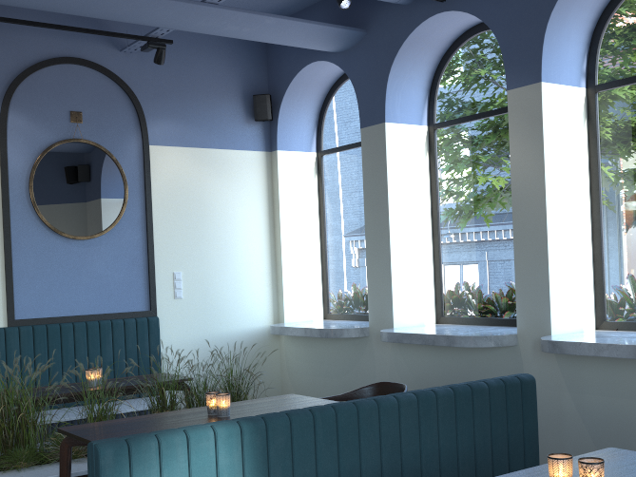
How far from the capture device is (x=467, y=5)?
6177 mm

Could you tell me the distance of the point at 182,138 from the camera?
7.76 meters

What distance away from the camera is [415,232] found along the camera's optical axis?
23.2 feet

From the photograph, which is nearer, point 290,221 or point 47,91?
point 47,91

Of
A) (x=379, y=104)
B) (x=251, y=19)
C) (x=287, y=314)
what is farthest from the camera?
(x=287, y=314)

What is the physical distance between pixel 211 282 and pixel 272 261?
71cm

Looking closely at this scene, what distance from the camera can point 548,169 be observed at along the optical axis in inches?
222

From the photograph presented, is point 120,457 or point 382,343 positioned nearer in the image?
point 120,457

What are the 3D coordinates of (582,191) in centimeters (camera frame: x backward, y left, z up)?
(-584, -182, 32)

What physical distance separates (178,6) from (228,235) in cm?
248

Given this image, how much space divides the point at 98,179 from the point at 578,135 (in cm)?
394

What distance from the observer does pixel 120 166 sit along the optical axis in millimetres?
7362

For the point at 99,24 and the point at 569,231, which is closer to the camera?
the point at 569,231

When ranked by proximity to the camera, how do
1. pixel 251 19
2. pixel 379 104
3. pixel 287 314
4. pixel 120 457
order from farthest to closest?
pixel 287 314 > pixel 379 104 > pixel 251 19 > pixel 120 457

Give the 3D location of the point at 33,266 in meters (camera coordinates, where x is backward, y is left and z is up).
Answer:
(-6.89, 2.33, -0.23)

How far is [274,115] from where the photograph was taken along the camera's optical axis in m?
8.26

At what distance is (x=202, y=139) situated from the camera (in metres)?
7.88

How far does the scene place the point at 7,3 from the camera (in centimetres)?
573

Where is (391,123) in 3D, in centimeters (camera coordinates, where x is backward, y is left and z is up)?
(-697, -60, 94)

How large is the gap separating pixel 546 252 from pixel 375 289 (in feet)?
5.92

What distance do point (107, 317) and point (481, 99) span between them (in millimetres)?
3607

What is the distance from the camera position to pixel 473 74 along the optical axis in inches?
268

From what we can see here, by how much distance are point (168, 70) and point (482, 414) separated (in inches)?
197
